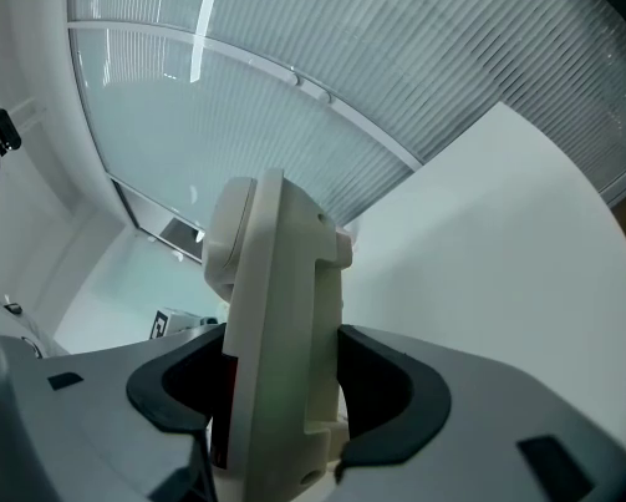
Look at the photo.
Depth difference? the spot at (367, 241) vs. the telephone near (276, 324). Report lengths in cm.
47.0 centimetres
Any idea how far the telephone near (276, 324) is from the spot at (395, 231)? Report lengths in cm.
44.4 centimetres
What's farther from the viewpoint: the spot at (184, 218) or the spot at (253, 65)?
the spot at (184, 218)
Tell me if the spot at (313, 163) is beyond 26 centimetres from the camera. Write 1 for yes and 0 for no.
1
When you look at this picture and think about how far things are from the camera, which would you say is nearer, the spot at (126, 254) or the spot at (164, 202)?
the spot at (164, 202)
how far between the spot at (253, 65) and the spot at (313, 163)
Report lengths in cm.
35.9 centimetres
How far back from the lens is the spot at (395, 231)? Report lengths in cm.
45.5 centimetres
